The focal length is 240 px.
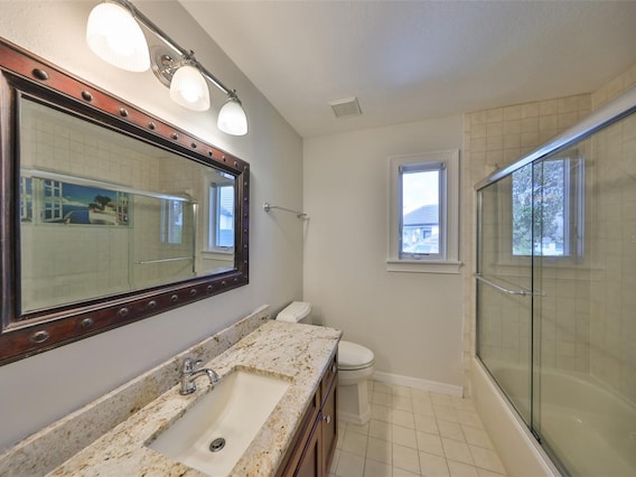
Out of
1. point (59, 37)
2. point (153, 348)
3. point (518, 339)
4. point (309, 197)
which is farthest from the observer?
point (309, 197)

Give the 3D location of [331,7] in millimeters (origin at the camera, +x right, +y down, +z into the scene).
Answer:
(59, -1028, 1051)

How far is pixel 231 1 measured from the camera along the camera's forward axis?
1010 millimetres

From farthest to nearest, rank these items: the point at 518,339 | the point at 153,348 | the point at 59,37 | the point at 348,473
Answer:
the point at 518,339
the point at 348,473
the point at 153,348
the point at 59,37

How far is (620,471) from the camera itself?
1193 millimetres

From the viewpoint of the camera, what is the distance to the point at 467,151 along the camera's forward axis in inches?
77.5

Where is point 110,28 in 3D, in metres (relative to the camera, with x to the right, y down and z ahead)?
(-0.56, -0.56, 0.62)

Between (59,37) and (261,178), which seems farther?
(261,178)

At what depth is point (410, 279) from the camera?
6.85ft

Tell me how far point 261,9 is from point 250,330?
162 cm

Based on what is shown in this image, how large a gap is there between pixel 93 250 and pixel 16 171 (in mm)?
254

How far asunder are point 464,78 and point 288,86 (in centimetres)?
113

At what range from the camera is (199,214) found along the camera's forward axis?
112 centimetres

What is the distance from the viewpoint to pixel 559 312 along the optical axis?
5.46 feet

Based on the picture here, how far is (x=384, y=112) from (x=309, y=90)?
2.15ft

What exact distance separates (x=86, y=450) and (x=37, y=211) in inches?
25.7

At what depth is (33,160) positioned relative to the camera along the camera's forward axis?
575 millimetres

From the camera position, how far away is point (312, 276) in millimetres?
2339

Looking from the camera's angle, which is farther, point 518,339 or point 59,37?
point 518,339

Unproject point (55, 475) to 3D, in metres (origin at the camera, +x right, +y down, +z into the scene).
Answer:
(-0.64, 0.58, 0.56)

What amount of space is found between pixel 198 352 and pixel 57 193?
0.76 meters

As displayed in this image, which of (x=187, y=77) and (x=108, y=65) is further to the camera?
(x=187, y=77)

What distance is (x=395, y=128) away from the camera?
2.11 m
